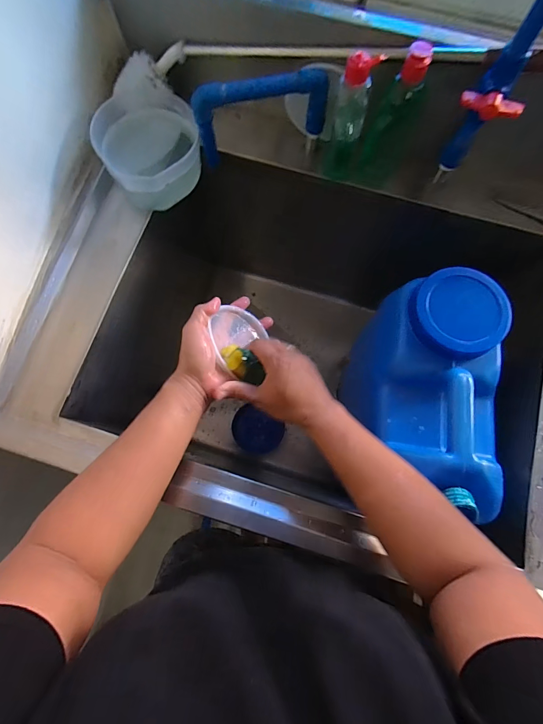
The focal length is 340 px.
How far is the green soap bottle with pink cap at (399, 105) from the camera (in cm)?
48.3
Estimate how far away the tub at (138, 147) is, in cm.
50.0
